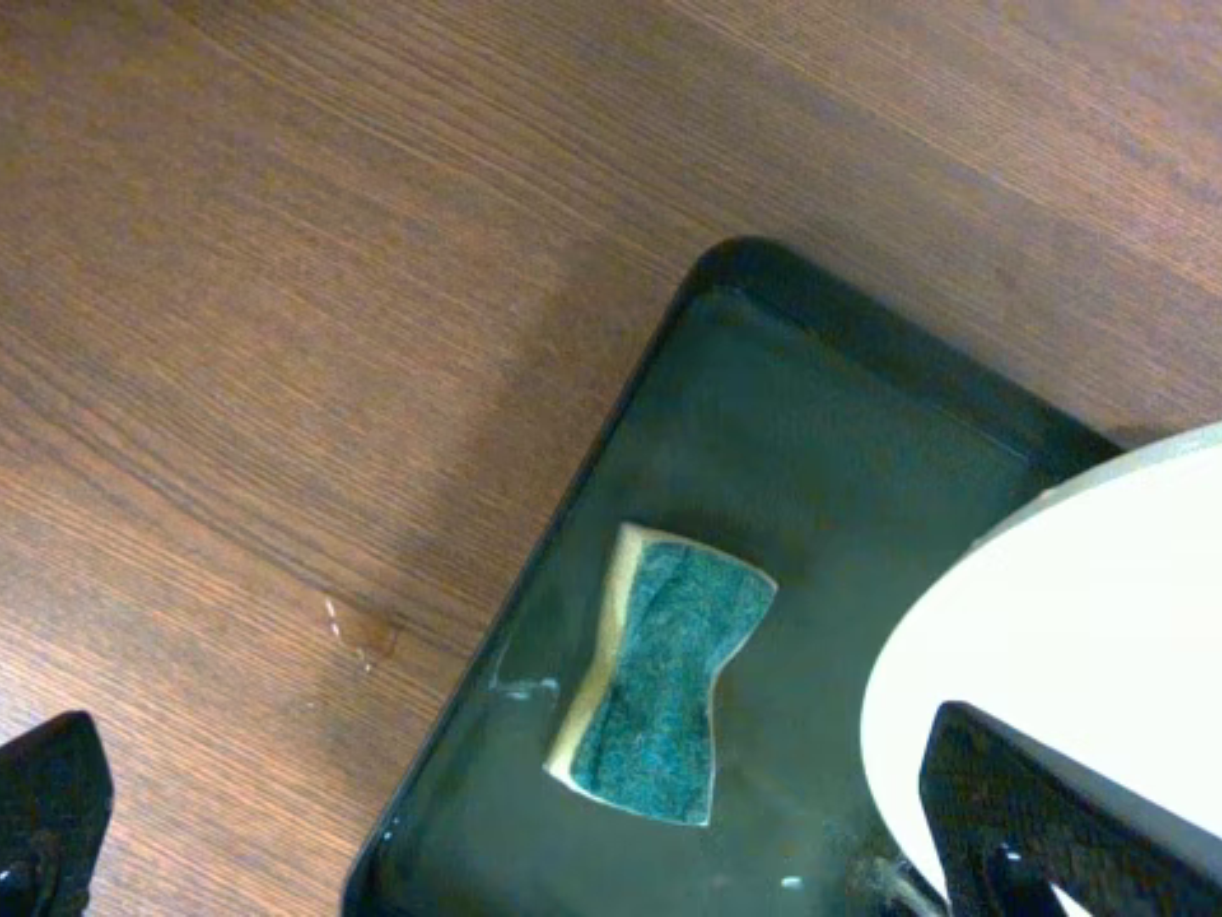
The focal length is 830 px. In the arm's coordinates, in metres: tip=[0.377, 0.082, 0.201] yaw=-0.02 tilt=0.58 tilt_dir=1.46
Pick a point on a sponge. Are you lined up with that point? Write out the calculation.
Sponge: at (686, 602)
Spot straight below the gripper: (483, 622)
Offset right in the image ≈ 0.067 m
Offset up in the image ≈ 0.009 m
Image right, in the arm's axes = (cos(yaw), sin(yaw)) = (cos(-0.02), sin(-0.02)) = (1.000, -0.020)
Image up, in the arm's axes = (-sin(yaw), cos(yaw)) = (0.020, 1.000)
Move = offset right × image right + offset up × image up = 0.067 × (1.000, -0.020) + 0.009 × (0.020, 1.000) = (0.067, 0.008) m
Goal = tip + move = (0.377, 0.082) + (0.067, 0.008) = (0.444, 0.090) m
Distance to move = √(0.067² + 0.008²) = 0.067 m
Lined up (within 0.02 m)? 0.067 ≥ 0.02, so no
